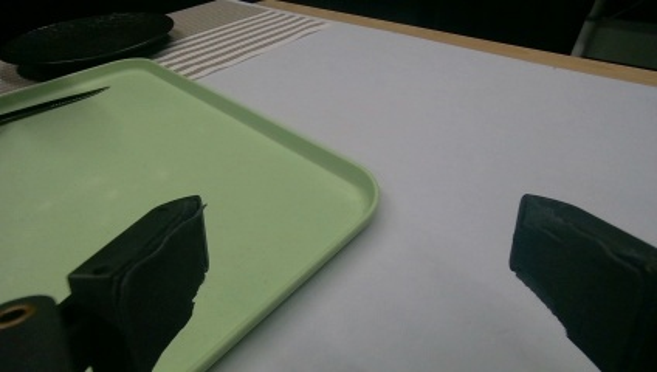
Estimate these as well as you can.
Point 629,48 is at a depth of 132.7 centimeters.
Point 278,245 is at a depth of 18.9 centimeters.
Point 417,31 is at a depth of 46.7 centimeters.
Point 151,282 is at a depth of 6.1 centimeters.
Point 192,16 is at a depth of 56.1 centimeters.
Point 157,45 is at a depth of 45.6 centimeters.
